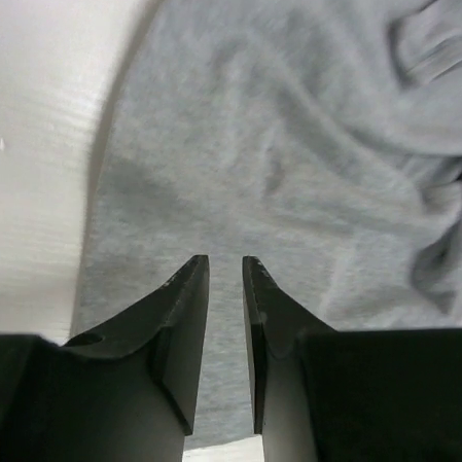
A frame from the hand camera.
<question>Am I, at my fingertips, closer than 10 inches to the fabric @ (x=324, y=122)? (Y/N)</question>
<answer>Y</answer>
